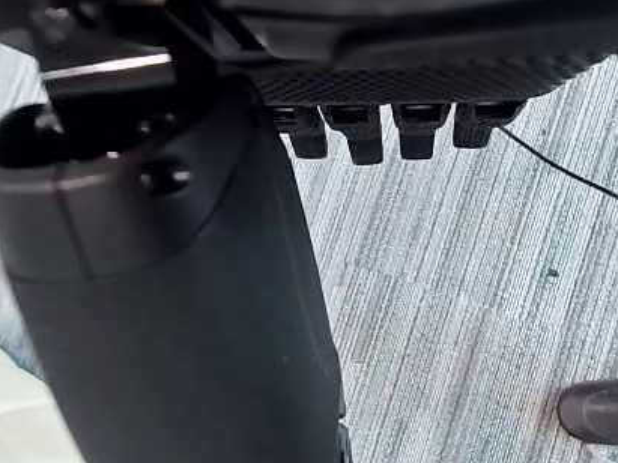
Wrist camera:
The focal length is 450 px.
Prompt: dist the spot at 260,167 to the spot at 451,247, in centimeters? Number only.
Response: 59.6

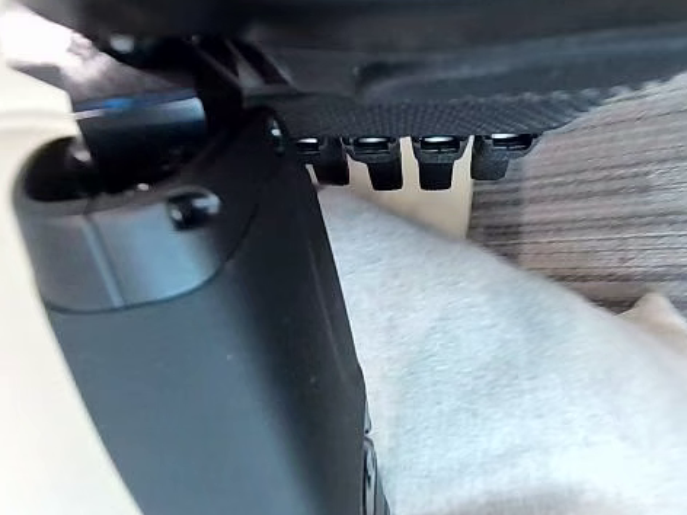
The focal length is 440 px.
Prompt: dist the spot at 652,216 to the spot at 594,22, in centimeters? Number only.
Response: 40.9

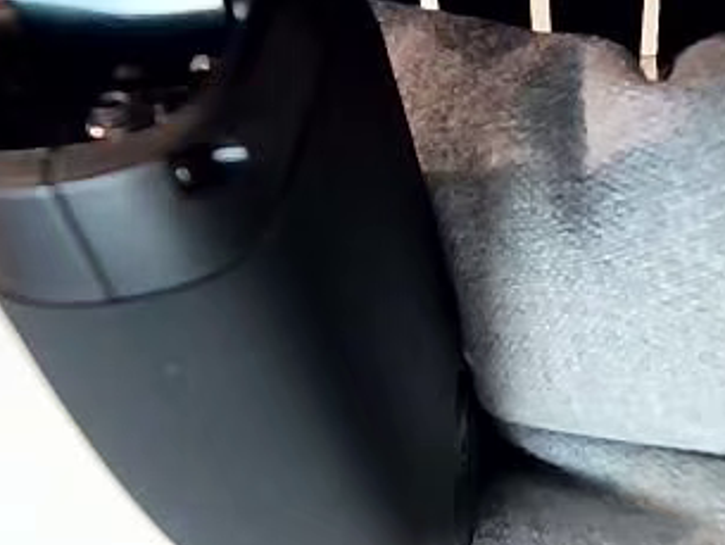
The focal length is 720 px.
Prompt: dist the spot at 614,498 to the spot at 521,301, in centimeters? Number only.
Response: 2.7

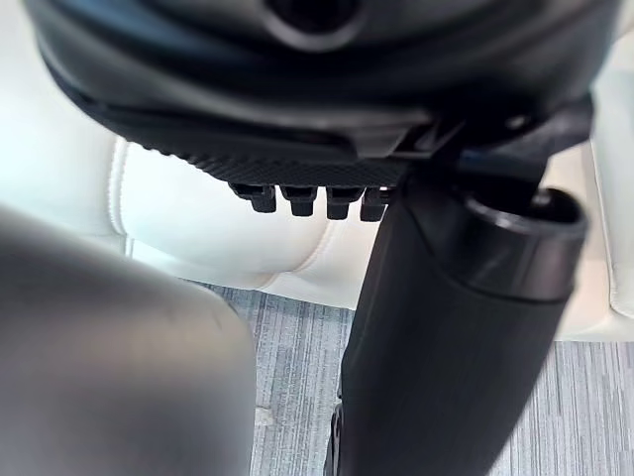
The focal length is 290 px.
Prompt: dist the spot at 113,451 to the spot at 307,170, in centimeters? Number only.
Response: 10.8

